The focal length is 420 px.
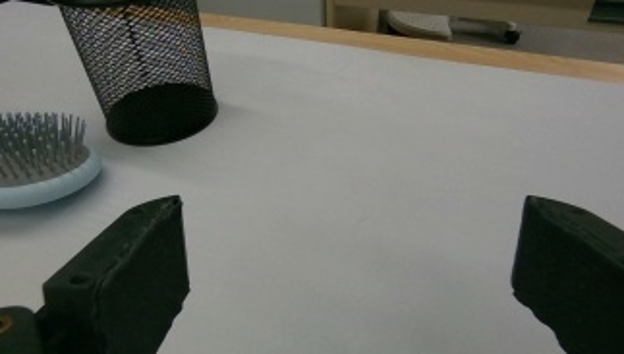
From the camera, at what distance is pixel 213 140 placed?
295mm

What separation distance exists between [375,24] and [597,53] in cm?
94.1

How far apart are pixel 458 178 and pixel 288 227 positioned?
10.7 centimetres

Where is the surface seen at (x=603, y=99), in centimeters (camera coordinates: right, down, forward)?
(22.2, -5.9, 31.9)

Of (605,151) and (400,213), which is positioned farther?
(605,151)

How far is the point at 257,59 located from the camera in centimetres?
40.1

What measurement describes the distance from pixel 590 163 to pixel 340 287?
18.3 centimetres

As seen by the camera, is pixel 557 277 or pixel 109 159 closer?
pixel 557 277

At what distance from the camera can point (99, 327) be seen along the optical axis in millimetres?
63

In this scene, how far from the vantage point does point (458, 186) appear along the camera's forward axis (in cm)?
24.7

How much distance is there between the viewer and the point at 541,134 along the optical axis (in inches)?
11.28

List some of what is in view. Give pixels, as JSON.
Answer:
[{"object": "mesh cup", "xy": [136, 51]}]

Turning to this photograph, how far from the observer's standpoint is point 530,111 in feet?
1.018

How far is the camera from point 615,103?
31.4cm

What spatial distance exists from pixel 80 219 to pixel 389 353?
0.182m

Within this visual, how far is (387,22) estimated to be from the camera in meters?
1.961

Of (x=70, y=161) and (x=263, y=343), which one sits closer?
(x=263, y=343)

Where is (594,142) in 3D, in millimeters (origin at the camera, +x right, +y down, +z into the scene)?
(187, -23, 278)
